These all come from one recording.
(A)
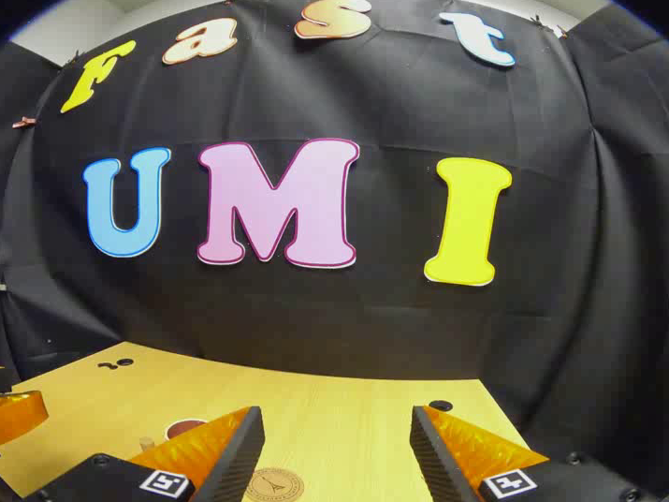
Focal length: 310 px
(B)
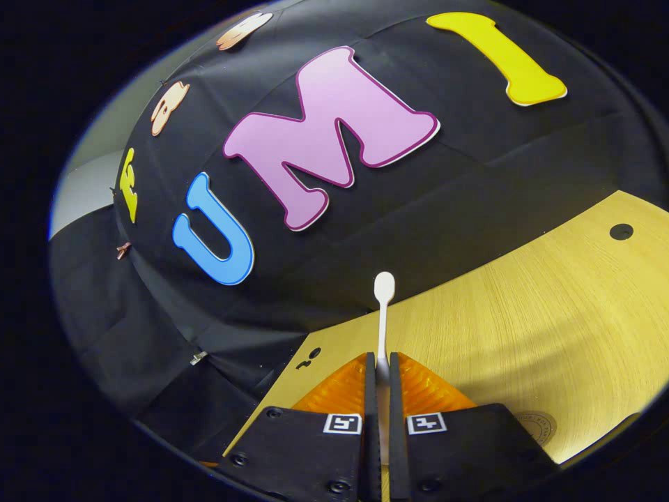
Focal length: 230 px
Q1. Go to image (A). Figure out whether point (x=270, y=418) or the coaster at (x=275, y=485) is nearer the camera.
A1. The coaster at (x=275, y=485).

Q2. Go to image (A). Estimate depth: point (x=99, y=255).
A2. 26.6 inches.

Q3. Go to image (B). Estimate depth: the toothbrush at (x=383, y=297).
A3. 6.4 inches.

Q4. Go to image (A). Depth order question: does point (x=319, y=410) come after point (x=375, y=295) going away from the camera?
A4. No.

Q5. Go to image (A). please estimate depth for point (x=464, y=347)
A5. 25.4 inches.

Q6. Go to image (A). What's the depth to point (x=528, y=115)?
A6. 21.5 inches.

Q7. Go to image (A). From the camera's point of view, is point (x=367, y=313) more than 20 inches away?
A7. Yes.

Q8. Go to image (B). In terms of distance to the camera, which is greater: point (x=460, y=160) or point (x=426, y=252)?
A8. Point (x=426, y=252).

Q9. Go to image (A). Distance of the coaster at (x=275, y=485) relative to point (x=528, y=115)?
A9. 37.8 inches.

